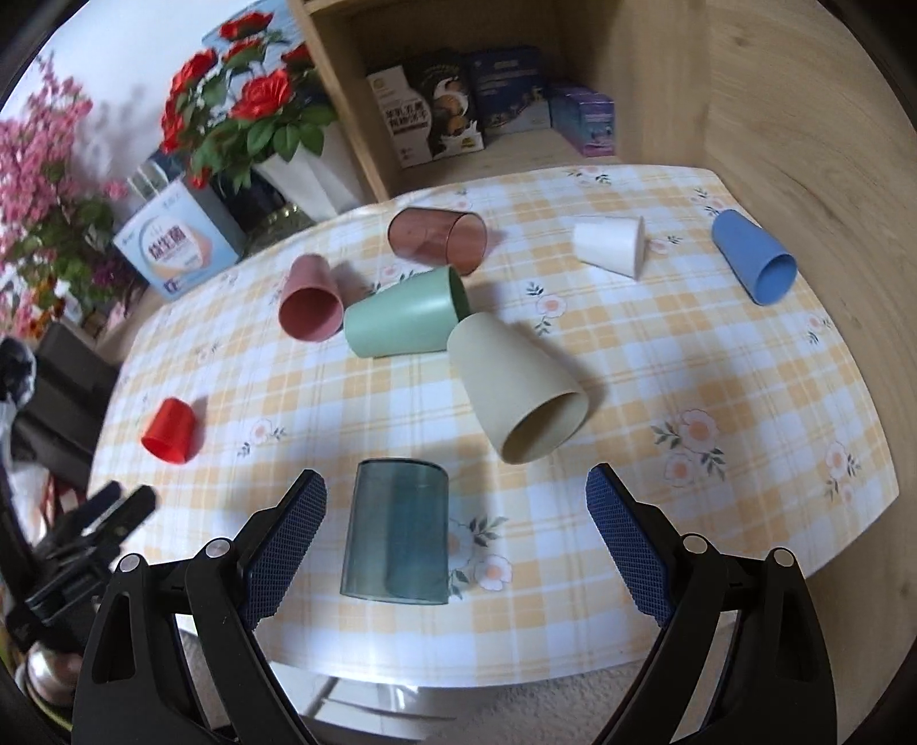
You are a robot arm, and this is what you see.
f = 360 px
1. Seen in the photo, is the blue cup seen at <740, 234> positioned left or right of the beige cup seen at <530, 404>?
right
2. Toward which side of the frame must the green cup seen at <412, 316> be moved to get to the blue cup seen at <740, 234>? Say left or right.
right
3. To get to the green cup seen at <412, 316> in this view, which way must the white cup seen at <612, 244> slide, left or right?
left
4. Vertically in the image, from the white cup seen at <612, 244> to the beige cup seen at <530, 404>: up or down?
down
